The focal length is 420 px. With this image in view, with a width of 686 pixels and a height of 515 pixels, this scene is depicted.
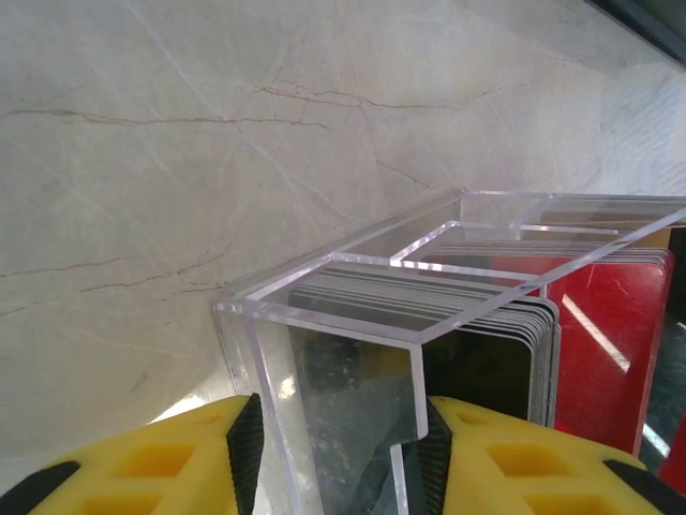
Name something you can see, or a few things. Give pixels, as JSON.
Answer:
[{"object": "clear card stand", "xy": [322, 313]}]

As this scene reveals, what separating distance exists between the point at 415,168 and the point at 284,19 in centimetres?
5.8

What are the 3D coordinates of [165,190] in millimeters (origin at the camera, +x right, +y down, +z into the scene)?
(-35, -14, 86)

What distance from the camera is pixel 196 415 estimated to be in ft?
0.26

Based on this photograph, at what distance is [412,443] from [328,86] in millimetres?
84

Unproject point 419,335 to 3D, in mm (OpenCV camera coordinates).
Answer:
(15, 14, 75)

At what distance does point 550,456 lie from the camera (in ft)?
0.21

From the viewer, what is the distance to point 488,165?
15.5 cm

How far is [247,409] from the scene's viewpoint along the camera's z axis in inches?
3.18

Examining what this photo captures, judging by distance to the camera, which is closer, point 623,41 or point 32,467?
point 32,467

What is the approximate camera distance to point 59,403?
3.22 inches

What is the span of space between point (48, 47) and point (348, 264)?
7.5 centimetres

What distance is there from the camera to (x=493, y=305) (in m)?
0.08

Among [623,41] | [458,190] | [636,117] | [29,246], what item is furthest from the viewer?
[636,117]

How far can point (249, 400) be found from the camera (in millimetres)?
84

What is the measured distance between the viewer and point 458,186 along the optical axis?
5.75 inches

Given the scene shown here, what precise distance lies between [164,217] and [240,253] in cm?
2.0

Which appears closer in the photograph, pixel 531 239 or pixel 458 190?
pixel 531 239
